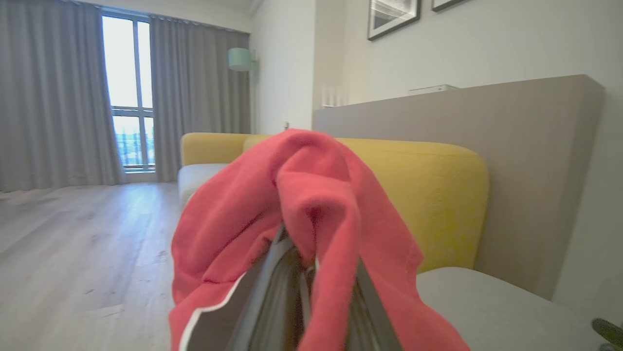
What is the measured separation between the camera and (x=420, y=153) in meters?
0.750

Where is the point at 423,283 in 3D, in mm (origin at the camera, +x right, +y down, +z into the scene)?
(258, 226, 545)

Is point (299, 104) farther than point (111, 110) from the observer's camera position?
No

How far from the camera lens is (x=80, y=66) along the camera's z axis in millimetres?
2525

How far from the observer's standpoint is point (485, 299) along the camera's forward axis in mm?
476

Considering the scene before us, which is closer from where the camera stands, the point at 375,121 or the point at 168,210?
the point at 375,121

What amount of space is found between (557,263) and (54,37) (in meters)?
4.315

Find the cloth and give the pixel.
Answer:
(312, 205)

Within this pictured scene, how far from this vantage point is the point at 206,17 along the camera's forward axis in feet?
9.665

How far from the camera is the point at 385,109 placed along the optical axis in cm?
122.9

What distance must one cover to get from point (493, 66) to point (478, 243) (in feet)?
2.470

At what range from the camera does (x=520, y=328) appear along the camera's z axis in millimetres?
393

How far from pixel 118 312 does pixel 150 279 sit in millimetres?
217

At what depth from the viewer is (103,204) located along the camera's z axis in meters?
2.115

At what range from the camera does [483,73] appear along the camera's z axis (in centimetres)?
102.0

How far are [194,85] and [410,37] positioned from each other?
2.774m

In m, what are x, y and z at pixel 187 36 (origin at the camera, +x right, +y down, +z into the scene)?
(-1.583, -1.903, 2.965)

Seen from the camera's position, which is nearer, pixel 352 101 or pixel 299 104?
pixel 352 101
